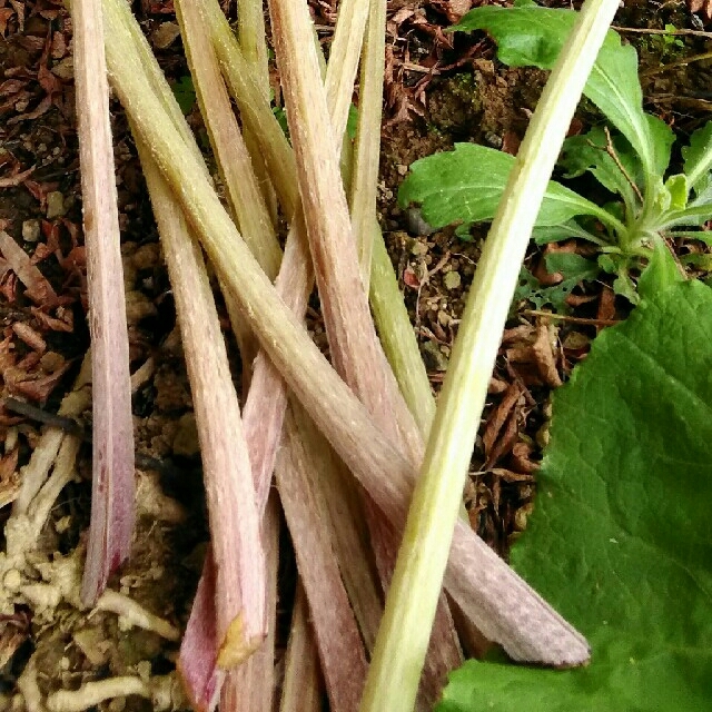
the large green leaf at [603, 78] real width: 1.3 inches.
the pink stalk at [215, 435] real width: 0.6 inches.
the green leaf at [624, 522] z-depth: 19.9 inches.
